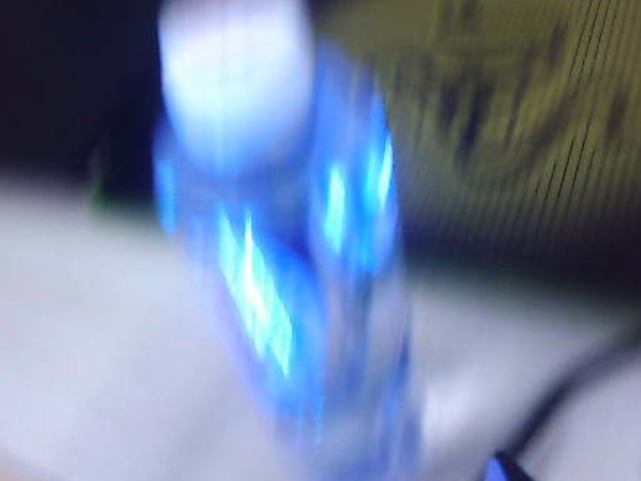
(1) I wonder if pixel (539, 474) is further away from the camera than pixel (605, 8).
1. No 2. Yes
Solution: 1
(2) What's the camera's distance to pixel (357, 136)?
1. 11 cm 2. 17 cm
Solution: 2
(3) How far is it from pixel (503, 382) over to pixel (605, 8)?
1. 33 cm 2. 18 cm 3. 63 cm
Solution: 2
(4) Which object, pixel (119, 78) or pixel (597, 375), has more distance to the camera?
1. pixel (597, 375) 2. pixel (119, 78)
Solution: 2
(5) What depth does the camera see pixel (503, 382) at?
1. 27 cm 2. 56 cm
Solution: 1
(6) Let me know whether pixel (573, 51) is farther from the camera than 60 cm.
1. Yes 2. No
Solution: 2
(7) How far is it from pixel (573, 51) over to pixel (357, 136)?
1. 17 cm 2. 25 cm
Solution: 1
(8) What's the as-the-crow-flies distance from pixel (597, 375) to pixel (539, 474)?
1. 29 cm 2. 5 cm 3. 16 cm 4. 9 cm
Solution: 2
